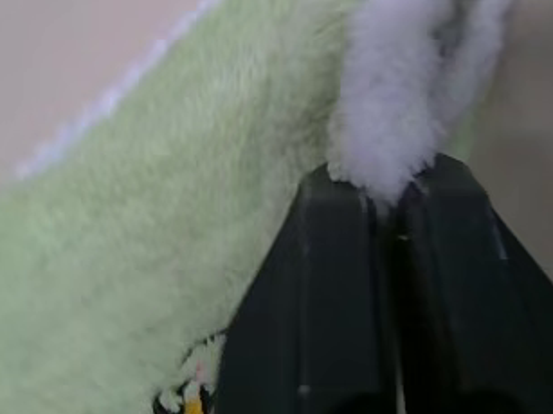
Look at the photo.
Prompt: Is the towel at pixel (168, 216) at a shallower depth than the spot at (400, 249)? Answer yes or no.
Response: No

